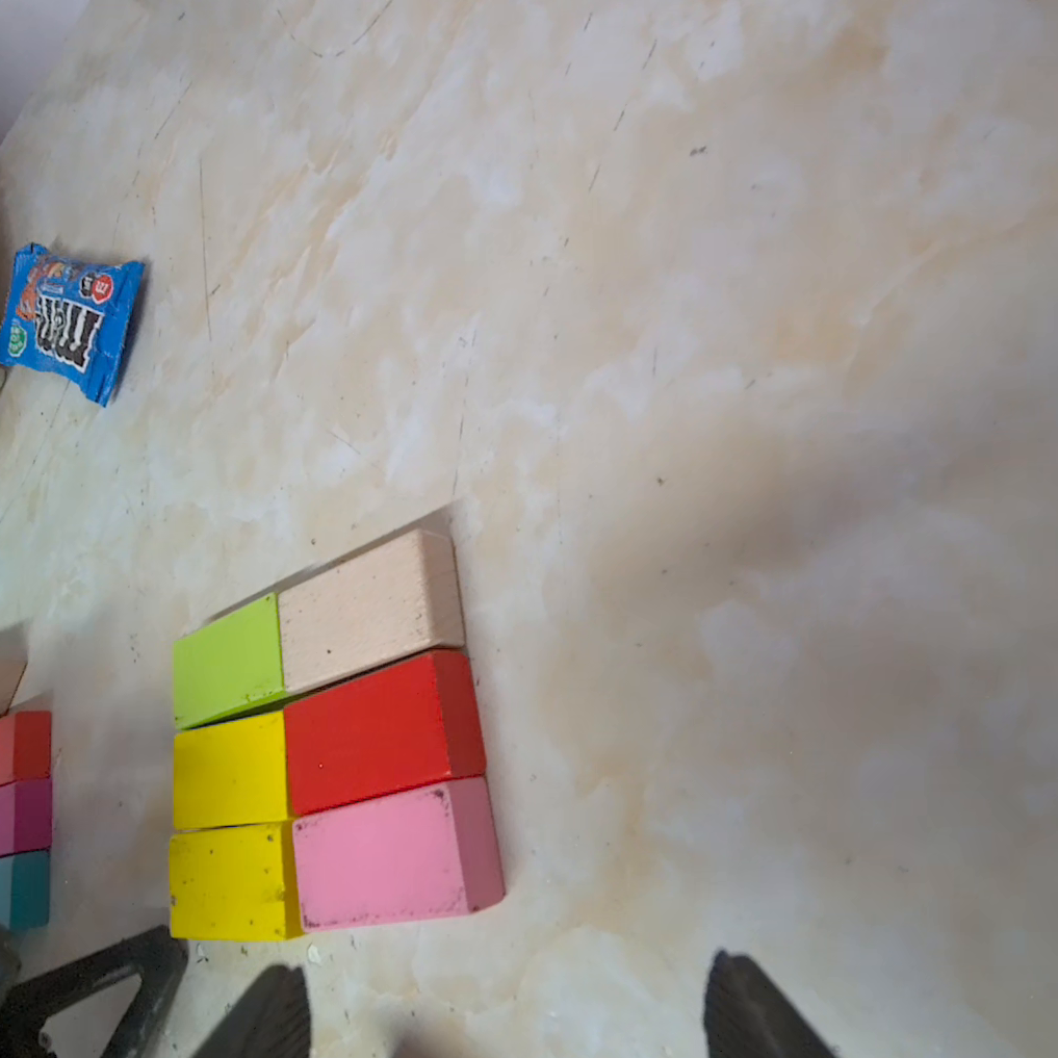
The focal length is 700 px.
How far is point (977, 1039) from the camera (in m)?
0.12
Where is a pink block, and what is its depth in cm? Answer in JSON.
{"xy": [398, 855], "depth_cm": 17.7}
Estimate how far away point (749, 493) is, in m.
0.15
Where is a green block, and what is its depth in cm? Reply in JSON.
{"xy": [226, 656], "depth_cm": 23.3}
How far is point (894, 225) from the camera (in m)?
0.14
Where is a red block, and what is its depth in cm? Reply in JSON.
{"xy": [385, 734], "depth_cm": 18.6}
